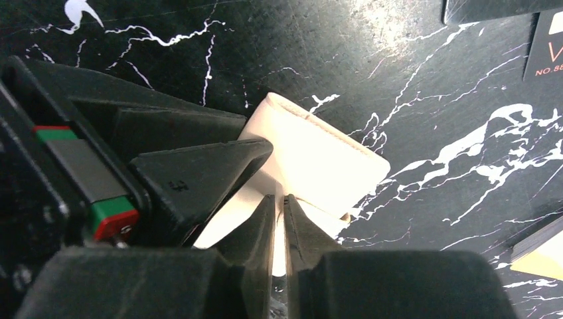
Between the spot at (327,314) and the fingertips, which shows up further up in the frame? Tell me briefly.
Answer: The fingertips are further up in the frame.
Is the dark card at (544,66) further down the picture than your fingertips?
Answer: No.
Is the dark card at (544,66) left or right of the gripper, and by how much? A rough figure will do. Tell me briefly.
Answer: 5 inches right, approximately.
